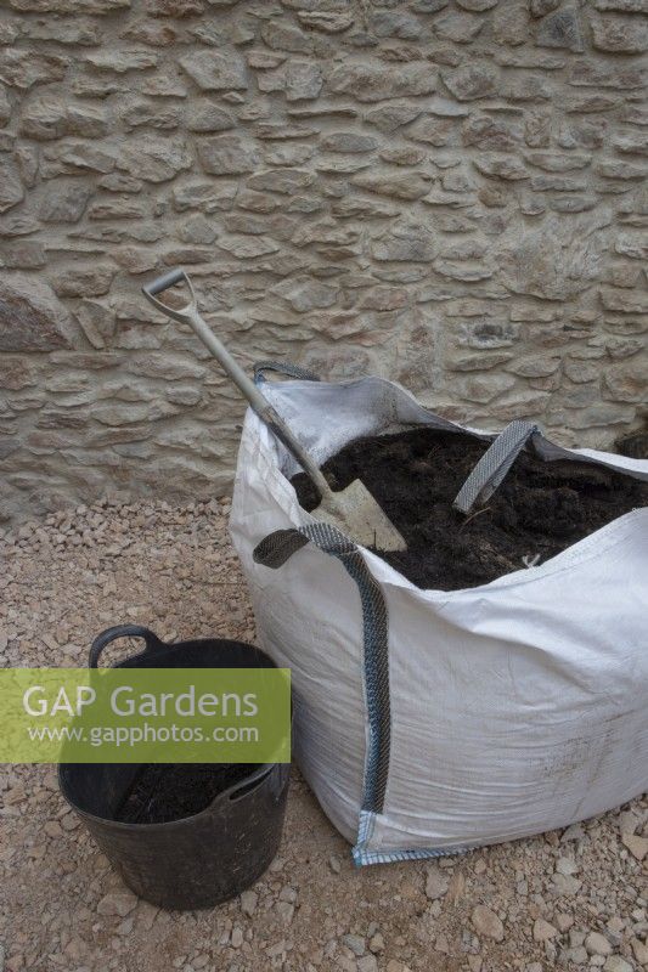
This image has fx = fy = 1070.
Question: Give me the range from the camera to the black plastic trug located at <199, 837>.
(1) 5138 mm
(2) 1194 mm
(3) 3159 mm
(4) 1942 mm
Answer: (4) 1942 mm

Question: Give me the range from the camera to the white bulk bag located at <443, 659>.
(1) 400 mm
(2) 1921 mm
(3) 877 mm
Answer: (2) 1921 mm

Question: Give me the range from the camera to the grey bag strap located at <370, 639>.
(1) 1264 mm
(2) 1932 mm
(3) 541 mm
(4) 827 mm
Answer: (2) 1932 mm

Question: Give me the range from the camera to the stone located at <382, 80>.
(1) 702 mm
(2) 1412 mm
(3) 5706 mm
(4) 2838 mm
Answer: (4) 2838 mm

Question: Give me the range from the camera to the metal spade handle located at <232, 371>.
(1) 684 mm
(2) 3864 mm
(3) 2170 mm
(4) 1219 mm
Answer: (3) 2170 mm

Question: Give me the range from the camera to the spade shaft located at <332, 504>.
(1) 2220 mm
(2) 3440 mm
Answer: (1) 2220 mm

